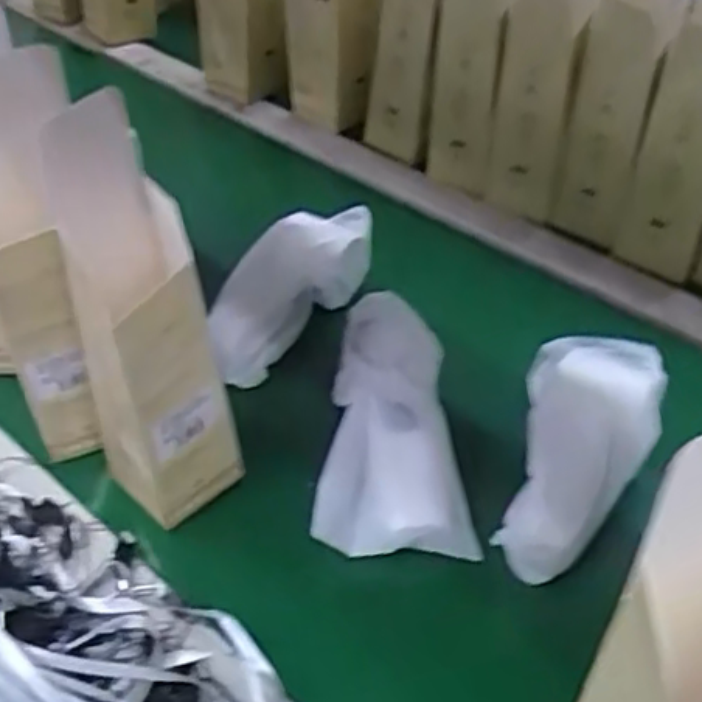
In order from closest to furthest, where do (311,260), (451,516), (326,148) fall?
(451,516)
(311,260)
(326,148)

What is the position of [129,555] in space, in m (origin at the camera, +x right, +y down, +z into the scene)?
(-0.127, 0.118, 0.521)

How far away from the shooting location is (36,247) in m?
0.49

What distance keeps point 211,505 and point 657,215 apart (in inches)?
16.54

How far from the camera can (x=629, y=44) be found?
0.76 m

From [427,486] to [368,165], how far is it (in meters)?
0.51

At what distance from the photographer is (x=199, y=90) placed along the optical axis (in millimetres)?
1061

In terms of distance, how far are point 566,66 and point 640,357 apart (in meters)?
0.27

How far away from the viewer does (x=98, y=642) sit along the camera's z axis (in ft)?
1.52

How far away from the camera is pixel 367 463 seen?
54.6 cm

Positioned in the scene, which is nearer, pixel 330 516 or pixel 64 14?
pixel 330 516

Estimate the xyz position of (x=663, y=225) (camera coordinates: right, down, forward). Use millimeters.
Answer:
(242, -96, 748)

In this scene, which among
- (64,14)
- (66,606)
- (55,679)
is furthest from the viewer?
(64,14)

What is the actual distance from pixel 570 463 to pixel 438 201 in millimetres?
389

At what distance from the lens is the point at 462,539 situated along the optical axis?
0.53 m

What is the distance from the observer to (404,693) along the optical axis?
0.55 m

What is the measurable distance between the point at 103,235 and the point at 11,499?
17.0 centimetres

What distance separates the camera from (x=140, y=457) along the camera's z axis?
516 millimetres

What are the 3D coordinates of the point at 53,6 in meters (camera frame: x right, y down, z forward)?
(-0.433, -0.499, 1.360)

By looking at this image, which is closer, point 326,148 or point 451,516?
point 451,516

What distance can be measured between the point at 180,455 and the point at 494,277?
1.194 feet

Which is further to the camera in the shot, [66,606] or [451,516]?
[451,516]

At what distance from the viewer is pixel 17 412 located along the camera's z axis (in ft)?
2.60
